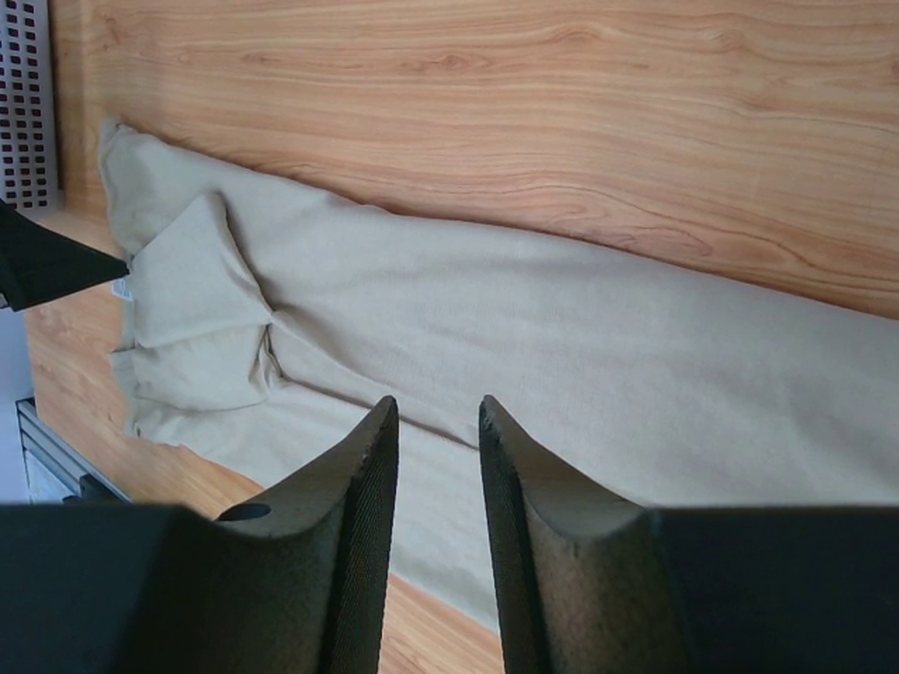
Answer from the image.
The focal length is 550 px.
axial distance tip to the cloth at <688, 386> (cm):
4.7
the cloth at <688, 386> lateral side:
right
